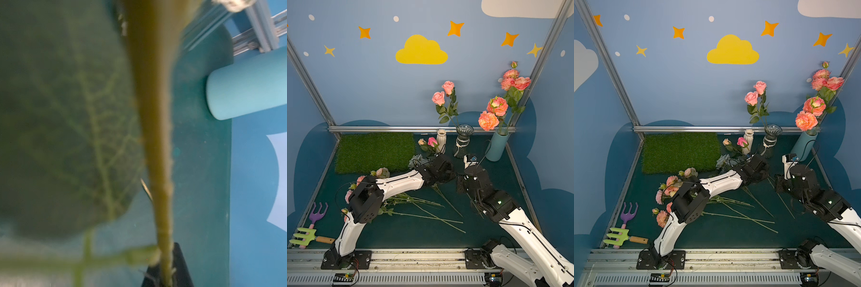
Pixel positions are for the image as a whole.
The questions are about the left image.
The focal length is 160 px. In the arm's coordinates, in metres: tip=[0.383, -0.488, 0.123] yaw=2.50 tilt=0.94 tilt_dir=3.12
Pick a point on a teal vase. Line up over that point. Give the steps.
Teal vase: pixel (284, 74)
Spot straight below the gripper: (93, 209)
Offset right in the picture ≈ 0.208 m
Offset up in the picture ≈ 0.159 m
Picture right, in the arm's axes = (cos(yaw), sin(yaw)) = (cos(2.50), sin(2.50)) = (-0.801, 0.598)
Picture up, in the arm's axes = (-sin(yaw), cos(yaw)) = (-0.598, -0.801)
Move = offset right × picture right + offset up × picture up = 0.208 × (-0.801, 0.598) + 0.159 × (-0.598, -0.801) = (-0.262, -0.003) m
Goal = tip + move = (0.383, -0.488) + (-0.262, -0.003) = (0.121, -0.491) m
Distance to move = √((-0.262)² + (-0.003)²) = 0.262 m
Lined up already (within 0.02 m)? 0.262 ≥ 0.02, so no
